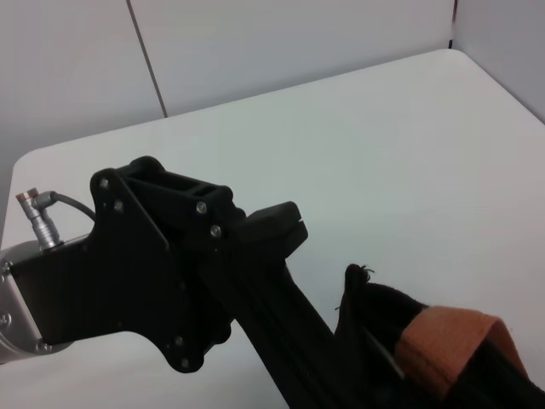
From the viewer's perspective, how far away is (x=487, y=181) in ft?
1.71

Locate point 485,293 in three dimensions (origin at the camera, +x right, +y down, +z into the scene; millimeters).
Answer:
(172, 73, 431)

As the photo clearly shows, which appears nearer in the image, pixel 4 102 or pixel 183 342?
pixel 183 342

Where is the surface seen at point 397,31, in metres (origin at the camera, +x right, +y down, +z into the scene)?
(0.158, -0.232, 0.690)

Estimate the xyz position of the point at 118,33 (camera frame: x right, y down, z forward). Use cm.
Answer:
(-18.4, -19.9, 60.2)

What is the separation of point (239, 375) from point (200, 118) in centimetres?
35.7

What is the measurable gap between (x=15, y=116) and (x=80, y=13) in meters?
0.16

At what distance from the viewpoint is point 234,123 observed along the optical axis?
2.098ft

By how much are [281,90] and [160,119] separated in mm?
161

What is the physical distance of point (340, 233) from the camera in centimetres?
49.3

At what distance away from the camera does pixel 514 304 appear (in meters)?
0.42

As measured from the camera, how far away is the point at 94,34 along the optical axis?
1.953 ft

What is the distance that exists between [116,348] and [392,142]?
0.36 m

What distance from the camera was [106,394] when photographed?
0.40 metres

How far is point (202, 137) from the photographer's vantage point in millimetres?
625

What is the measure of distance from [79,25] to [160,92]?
122 millimetres

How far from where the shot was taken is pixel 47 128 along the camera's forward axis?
659 mm

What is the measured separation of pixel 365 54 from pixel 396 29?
0.05 metres

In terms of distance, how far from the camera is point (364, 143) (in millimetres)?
584

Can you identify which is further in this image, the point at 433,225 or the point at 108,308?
the point at 433,225

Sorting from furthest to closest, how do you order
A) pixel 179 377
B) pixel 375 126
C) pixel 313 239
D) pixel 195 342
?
1. pixel 375 126
2. pixel 313 239
3. pixel 179 377
4. pixel 195 342

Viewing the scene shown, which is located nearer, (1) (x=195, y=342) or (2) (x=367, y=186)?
(1) (x=195, y=342)

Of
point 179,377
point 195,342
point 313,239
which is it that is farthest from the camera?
point 313,239
